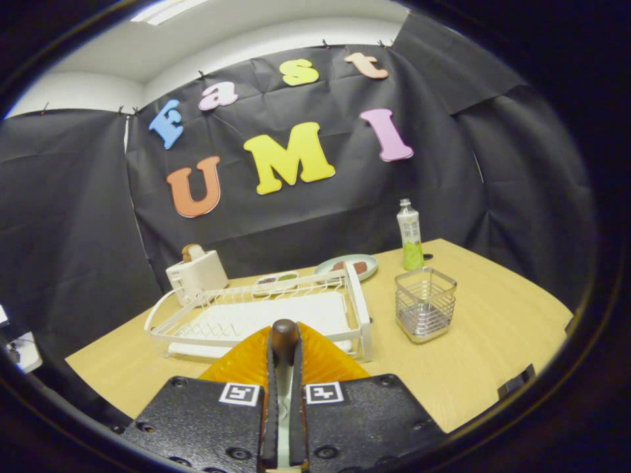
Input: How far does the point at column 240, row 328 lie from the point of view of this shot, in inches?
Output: 15.8 in
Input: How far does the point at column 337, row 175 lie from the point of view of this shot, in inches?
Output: 33.0 in
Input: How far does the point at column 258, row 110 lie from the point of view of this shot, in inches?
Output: 31.3 in
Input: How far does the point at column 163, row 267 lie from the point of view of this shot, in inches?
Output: 34.6 in
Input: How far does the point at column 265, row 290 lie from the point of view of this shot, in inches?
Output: 21.8 in
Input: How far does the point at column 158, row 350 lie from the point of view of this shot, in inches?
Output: 11.5 in
